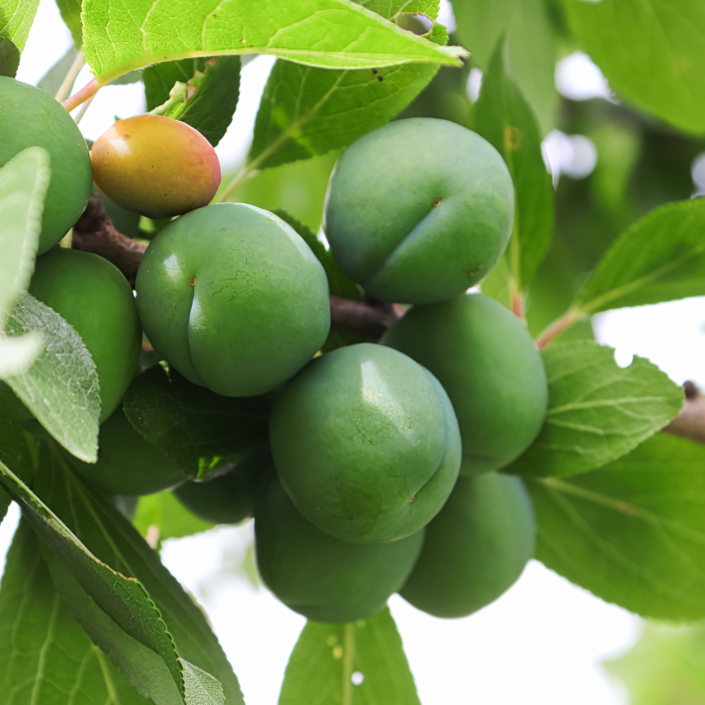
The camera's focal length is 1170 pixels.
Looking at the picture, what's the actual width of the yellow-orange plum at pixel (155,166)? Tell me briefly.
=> Approximately 1.8 cm.
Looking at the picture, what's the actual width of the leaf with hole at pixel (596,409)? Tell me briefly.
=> Approximately 2.9 cm.
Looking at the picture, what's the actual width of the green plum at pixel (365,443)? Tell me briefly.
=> Approximately 3.7 cm.
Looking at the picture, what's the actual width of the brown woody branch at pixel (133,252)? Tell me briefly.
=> Approximately 0.8 cm.
